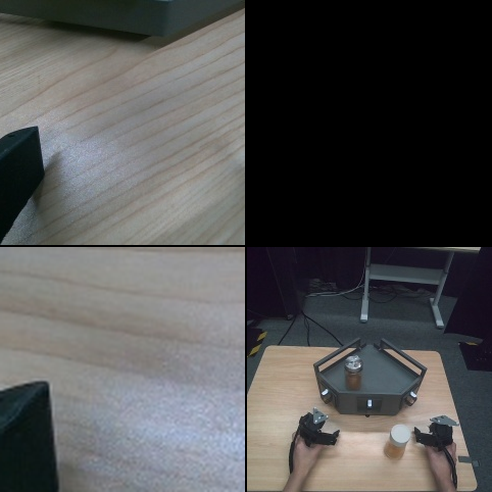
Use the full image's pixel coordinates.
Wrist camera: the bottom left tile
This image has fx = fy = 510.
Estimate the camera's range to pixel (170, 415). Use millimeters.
92 mm
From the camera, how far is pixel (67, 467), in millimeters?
90 mm
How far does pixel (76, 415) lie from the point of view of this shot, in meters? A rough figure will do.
0.09 m
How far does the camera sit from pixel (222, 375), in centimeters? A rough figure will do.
9 cm
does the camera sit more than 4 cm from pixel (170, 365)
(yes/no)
yes
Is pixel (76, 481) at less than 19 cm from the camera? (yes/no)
yes
